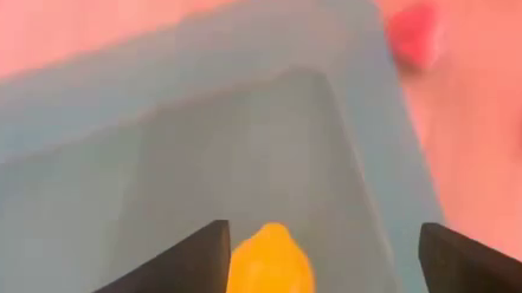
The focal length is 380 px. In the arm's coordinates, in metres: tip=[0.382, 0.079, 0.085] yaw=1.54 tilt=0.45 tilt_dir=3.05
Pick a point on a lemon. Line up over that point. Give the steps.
Lemon: at (269, 287)
Where the gripper would land: (302, 234)
Gap right in the image: about -0.016 m
Gap up in the image: about -0.020 m
Image right, in the arm's axes = (cos(yaw), sin(yaw)) = (cos(1.54), sin(1.54)) = (0.031, 1.000)
Image up, in the arm's axes = (-sin(yaw), cos(yaw)) = (-1.000, 0.031)
Move = gap right * image right + gap up * image up = -0.016 * (0.031, 1.000) + (-0.020) * (-1.000, 0.031) = (0.020, -0.017) m
Goal = tip + move = (0.382, 0.079) + (0.020, -0.017) = (0.402, 0.062) m
Length of the move = sqrt(0.020^2 + (-0.017)^2) = 0.026 m
Lined up already (within 0.02 m)? 0.026 >= 0.02, so no
